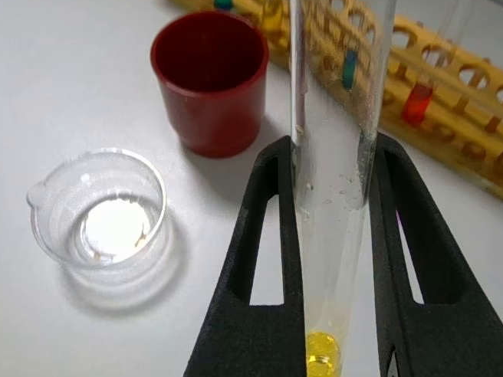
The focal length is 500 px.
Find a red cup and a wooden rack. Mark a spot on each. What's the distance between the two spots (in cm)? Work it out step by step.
Red cup: at (208, 54), depth ≈ 39.1 cm
Wooden rack: at (498, 150), depth ≈ 40.9 cm
Offset in the image plane ≈ 24.6 cm
Depth offset = 40.9 - 39.1 = 1.8 cm
Straight-line distance = √(offset in the image plane² + depth offset²) = √(24.6² + 1.8²) = 24.7 cm
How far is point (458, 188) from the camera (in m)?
0.406
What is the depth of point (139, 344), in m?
0.329
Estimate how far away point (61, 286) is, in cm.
34.5
